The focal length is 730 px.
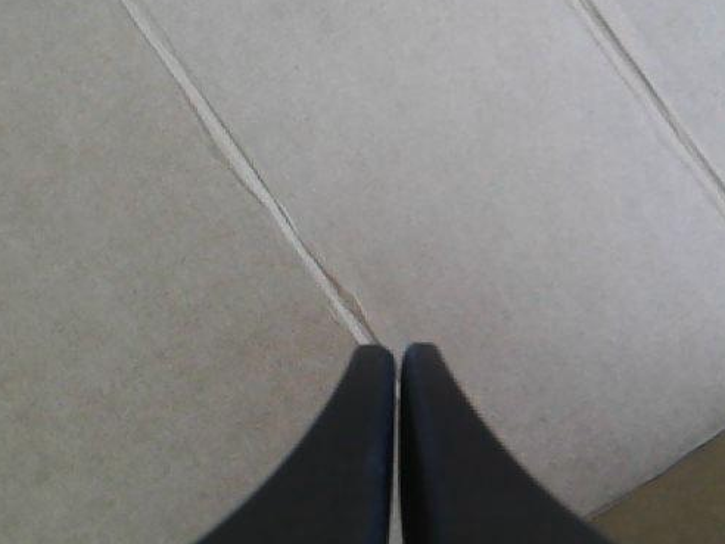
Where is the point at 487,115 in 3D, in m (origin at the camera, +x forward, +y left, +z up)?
(0.194, -0.034, 0.042)

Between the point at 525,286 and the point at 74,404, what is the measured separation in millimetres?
136

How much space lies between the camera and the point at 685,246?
0.19 metres

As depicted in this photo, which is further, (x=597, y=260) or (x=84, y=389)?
(x=84, y=389)

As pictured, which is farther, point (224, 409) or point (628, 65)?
point (224, 409)

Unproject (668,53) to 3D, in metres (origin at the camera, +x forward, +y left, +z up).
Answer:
(0.185, -0.080, 0.057)

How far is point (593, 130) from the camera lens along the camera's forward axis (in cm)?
19.0

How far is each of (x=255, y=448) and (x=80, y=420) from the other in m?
0.05

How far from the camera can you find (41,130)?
21.4 centimetres

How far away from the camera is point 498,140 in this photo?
0.19 m

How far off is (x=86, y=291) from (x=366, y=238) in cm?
8.5

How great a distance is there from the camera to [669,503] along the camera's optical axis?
18.8 cm

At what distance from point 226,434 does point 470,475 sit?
146 millimetres

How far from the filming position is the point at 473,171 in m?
0.20

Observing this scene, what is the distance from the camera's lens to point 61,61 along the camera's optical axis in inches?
8.27

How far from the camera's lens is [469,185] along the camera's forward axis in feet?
0.65

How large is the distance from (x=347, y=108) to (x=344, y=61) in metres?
0.01

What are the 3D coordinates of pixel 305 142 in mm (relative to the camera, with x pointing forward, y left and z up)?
(202, 16, 36)

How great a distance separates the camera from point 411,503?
0.309 ft
